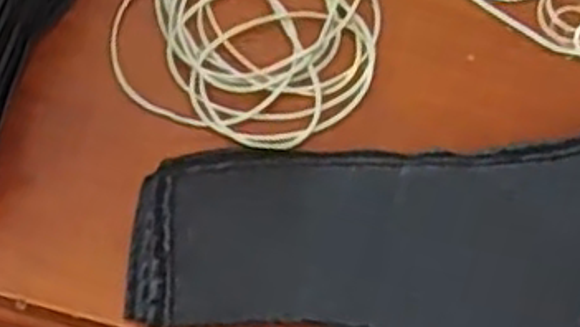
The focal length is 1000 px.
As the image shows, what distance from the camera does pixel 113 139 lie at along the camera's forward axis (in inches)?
15.74

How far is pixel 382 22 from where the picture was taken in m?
0.44

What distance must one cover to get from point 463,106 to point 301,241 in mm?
99

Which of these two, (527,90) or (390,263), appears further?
(527,90)

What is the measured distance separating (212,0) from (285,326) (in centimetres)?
14.6

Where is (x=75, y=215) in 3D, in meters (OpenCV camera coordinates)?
(-0.083, 0.020, 0.384)

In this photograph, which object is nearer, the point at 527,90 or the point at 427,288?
the point at 427,288

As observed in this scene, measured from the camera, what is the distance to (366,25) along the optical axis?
0.43 meters

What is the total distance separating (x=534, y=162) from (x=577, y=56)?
0.215 feet

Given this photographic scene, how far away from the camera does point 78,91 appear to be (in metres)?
0.41

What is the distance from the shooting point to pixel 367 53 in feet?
1.40

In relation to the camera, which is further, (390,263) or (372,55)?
(372,55)

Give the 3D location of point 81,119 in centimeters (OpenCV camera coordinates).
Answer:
(-8.5, -1.8, 40.3)

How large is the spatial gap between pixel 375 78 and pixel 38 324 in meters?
0.17

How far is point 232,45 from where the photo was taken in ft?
1.38

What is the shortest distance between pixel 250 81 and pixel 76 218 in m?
0.09

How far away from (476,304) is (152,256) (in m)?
0.12

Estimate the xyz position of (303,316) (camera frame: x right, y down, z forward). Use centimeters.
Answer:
(0.5, 5.6, 36.7)

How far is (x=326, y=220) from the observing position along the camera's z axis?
0.38 m

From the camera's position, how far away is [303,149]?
402mm

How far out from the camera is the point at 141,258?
37.1 cm
